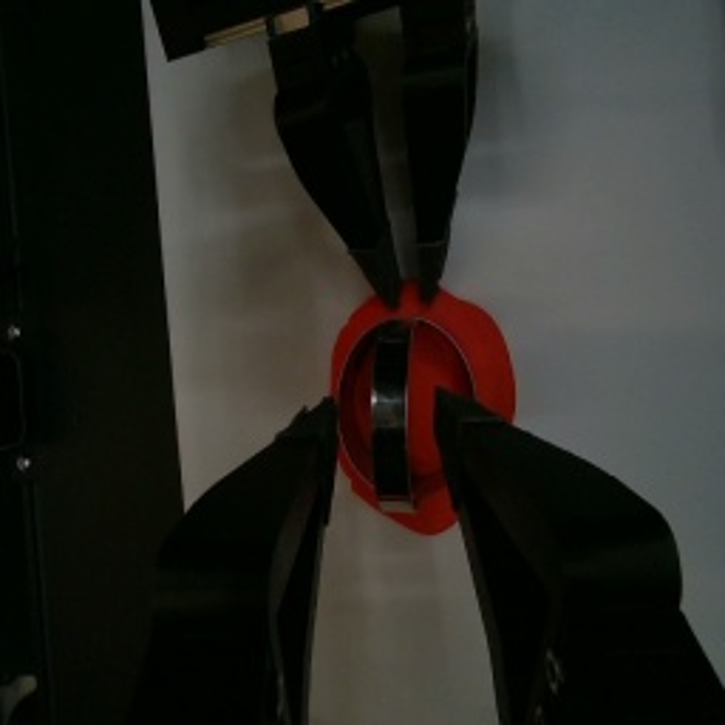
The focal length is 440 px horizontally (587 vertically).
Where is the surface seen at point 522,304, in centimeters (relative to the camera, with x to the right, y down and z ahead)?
(7.2, -2.0, 19.6)

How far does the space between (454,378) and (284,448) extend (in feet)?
0.320

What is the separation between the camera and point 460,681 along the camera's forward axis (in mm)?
202

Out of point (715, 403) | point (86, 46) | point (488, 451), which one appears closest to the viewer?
point (488, 451)

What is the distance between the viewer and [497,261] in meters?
0.199

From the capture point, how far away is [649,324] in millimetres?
184

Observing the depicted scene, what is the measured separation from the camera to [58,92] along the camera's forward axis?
25.7 cm

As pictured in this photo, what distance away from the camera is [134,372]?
24.3 cm

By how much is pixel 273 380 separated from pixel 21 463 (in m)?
0.163

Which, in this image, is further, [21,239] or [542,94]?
[21,239]

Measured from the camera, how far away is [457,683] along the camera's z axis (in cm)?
20.2

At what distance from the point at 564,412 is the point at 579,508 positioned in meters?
0.125

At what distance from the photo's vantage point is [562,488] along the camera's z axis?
8.3 cm

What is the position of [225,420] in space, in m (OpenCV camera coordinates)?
(-0.070, 0.022, 0.229)

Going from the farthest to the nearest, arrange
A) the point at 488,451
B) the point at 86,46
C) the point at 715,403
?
the point at 86,46, the point at 715,403, the point at 488,451

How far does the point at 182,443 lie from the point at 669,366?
0.231 meters

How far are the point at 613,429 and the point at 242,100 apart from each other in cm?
21.3

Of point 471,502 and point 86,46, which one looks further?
point 86,46

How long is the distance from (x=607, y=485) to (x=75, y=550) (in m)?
0.276

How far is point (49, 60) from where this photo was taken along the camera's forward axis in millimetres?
258

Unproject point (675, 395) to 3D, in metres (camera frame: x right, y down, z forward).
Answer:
(0.131, 0.010, 0.182)

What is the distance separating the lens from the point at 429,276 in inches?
7.09

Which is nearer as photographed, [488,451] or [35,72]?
[488,451]
